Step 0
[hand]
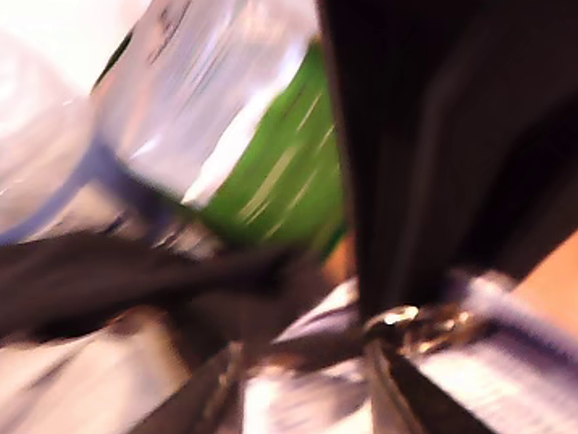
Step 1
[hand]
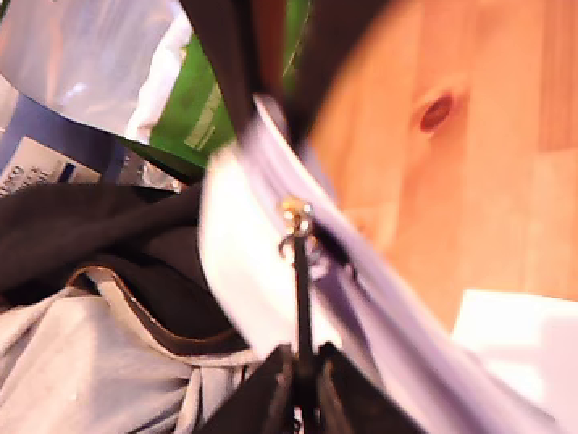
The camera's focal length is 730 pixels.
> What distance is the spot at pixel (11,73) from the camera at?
That's 43.0cm.
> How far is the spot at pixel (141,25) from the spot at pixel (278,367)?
Roughly 40.8cm in a straight line.
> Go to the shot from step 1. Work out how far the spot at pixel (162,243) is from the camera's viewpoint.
Around 48.4cm.
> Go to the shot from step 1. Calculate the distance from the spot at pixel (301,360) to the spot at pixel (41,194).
It comes to 45.1cm.
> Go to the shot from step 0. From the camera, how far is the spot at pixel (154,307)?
I'd say 49.6cm.
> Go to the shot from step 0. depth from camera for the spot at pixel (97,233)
The spot at pixel (97,233) sits about 56.3cm away.
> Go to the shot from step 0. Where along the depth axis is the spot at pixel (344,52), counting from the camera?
Somewhere near 14.1cm.
